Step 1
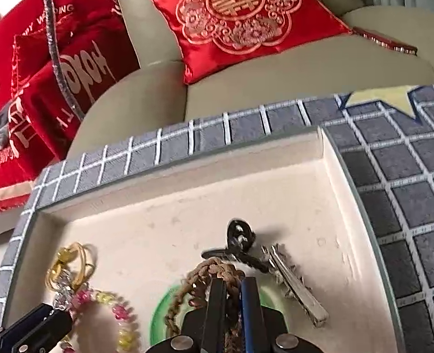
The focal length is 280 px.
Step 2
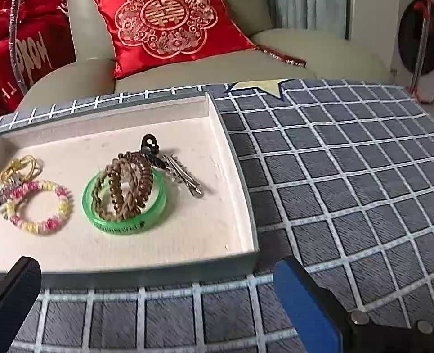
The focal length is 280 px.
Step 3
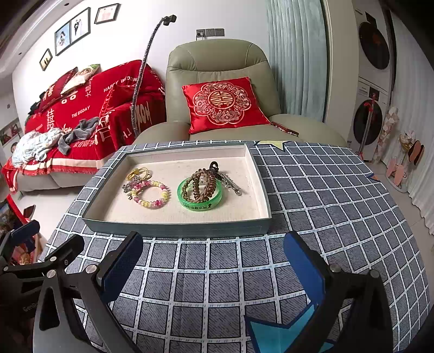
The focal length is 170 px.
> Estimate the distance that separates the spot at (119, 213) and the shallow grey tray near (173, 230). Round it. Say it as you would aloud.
five inches
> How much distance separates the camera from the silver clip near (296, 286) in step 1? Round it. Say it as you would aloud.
six inches
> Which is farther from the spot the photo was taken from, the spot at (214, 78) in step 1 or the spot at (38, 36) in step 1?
the spot at (38, 36) in step 1
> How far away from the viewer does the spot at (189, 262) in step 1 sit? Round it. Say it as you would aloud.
eight inches
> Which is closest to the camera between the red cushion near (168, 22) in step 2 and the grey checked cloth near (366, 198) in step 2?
the grey checked cloth
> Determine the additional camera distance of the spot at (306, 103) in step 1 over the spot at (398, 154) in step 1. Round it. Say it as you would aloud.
three inches
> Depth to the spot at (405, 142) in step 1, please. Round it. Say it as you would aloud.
eight inches
